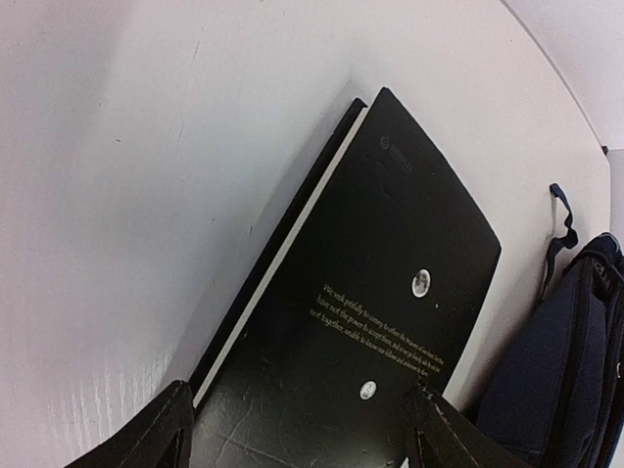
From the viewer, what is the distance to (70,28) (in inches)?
3.53

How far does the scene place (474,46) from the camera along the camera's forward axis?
8.82 inches

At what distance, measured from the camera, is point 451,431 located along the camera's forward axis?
65mm

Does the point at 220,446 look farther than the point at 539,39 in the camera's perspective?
No

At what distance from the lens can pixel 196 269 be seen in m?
0.12

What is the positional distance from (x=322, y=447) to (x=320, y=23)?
0.21 m

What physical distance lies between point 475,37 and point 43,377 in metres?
0.36

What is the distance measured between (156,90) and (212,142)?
0.03 meters

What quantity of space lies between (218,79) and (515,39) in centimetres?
33.3

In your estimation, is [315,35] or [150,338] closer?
[150,338]

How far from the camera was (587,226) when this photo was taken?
42.8cm

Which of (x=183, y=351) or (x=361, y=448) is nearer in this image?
(x=183, y=351)

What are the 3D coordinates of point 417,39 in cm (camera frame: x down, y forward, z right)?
(-12.7, 18.6, 7.0)

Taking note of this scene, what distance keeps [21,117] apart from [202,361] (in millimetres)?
121

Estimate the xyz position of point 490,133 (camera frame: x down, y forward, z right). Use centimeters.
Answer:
(-7.9, 23.2, 14.2)

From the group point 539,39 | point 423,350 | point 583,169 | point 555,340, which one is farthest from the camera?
point 583,169

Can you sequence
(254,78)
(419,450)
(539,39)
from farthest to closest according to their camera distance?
(539,39) > (254,78) > (419,450)

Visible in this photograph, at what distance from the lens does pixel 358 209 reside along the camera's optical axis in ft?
0.45

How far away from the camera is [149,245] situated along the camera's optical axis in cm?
11.5

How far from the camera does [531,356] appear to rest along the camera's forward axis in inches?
9.41

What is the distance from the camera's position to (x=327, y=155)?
15.1 cm

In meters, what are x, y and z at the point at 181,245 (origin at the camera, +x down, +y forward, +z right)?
(0.004, 0.121, -0.050)

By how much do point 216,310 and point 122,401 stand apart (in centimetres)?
5.7
